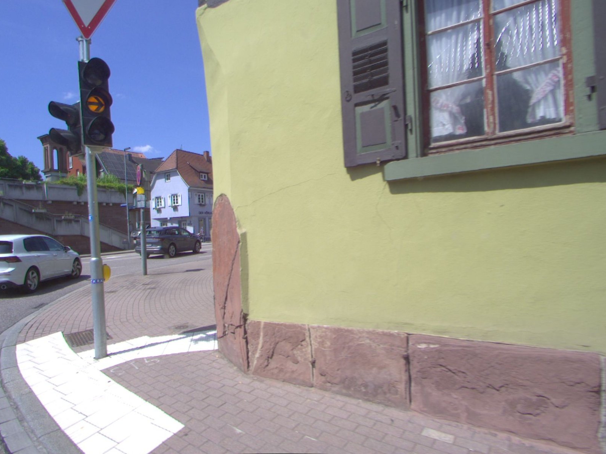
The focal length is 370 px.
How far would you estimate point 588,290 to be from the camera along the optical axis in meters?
2.30

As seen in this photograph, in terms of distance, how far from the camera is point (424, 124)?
2.82 m

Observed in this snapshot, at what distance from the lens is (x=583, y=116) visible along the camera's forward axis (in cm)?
234

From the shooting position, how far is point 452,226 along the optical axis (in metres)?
2.67

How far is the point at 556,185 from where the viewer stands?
2.38 m

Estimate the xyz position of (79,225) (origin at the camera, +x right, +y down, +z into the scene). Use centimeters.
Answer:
(-1669, -11, 2686)

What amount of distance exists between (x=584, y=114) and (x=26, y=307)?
369 inches

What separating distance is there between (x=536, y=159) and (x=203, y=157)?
4595cm

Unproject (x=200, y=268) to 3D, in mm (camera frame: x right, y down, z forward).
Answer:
(-3776, 1456, 13418)

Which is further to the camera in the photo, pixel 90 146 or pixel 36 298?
pixel 36 298

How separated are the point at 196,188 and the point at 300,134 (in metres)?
38.6

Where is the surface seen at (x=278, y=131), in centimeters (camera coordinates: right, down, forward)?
(-22, -81, 331)

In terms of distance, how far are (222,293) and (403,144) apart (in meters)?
5.92

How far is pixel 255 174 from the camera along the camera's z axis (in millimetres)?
3433

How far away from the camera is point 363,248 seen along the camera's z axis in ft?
9.70

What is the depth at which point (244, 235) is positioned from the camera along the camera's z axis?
349 centimetres

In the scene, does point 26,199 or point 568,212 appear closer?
point 568,212

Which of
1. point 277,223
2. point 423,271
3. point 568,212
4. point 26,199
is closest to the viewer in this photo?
point 568,212

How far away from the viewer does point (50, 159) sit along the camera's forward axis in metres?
32.1

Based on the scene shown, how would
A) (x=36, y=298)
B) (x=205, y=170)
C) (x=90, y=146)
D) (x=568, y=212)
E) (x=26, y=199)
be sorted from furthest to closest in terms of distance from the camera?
(x=205, y=170) > (x=26, y=199) > (x=36, y=298) > (x=90, y=146) > (x=568, y=212)

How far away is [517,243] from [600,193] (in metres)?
0.50

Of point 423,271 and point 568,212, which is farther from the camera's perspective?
point 423,271

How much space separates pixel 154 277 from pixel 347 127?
9.52 meters
